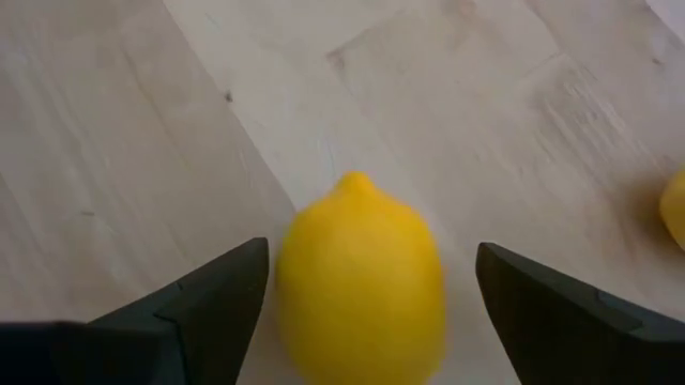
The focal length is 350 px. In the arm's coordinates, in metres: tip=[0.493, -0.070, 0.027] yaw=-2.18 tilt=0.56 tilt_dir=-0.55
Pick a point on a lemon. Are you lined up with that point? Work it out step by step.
Lemon: pixel (363, 282)
Spot straight below the gripper: (378, 252)
Offset right in the image ≈ -0.005 m
Offset up in the image ≈ -0.008 m
Image right, in the arm's axes = (cos(yaw), sin(yaw)) = (cos(-2.18), sin(-2.18)) = (-0.572, -0.820)
Image up, in the arm's axes = (-sin(yaw), cos(yaw)) = (0.820, -0.572)
Move = offset right × image right + offset up × image up = -0.005 × (-0.572, -0.820) + (-0.008) × (0.820, -0.572) = (-0.004, 0.009) m
New position = tip + move = (0.493, -0.070) + (-0.004, 0.009) = (0.489, -0.061) m
Distance to move = √((-0.004)² + 0.009²) = 0.010 m
Lined up (within 0.02 m)? 0.010 < 0.02, so yes
